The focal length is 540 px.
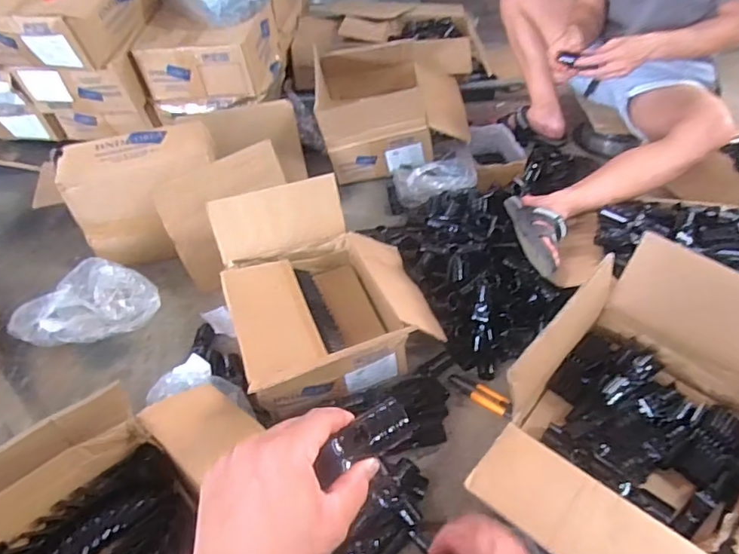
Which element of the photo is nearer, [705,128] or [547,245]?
[547,245]

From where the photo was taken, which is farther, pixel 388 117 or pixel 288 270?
pixel 388 117

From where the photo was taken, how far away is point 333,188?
44.68 inches

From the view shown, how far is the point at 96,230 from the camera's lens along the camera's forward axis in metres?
1.23

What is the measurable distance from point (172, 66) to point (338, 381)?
0.93m

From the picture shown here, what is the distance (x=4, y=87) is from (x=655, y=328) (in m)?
1.66

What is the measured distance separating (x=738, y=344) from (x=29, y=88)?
1.68m

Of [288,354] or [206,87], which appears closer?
[288,354]

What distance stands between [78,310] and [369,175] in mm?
791

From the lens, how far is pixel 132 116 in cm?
144.5

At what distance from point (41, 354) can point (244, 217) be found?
20.38 inches

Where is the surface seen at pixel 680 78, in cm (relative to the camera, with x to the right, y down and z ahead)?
(83.3, -53.3, 139.9)

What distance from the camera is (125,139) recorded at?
1.24 m

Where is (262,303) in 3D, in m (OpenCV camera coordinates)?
(-0.205, 0.050, 1.040)

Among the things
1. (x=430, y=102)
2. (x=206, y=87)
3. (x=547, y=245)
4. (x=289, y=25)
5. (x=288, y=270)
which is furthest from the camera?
(x=289, y=25)

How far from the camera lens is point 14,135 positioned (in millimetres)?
1570

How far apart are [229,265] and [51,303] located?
369mm

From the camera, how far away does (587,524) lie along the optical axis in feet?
2.32

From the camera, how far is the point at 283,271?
1116 mm

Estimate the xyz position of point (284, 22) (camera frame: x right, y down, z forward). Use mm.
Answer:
(-269, -813, 1707)

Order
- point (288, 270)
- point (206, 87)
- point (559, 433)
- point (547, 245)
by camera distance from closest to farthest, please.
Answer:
point (559, 433), point (547, 245), point (288, 270), point (206, 87)

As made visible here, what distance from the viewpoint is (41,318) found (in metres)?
1.11

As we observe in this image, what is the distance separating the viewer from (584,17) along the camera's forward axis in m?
1.48
